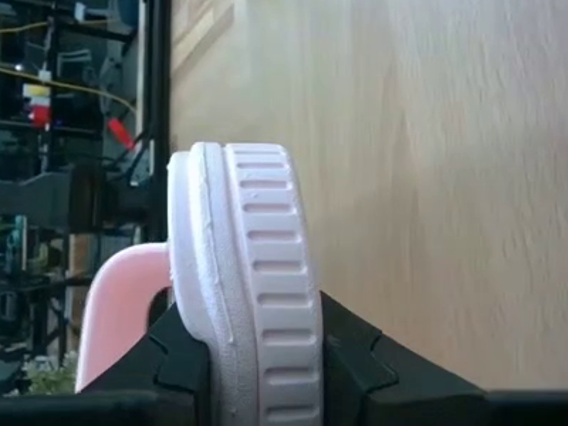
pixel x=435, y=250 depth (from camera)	187 millimetres
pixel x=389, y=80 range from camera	210 millimetres
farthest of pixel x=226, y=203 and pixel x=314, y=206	pixel x=314, y=206
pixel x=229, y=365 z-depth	69 millimetres
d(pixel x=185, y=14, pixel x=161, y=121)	142 millimetres
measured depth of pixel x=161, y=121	626 millimetres
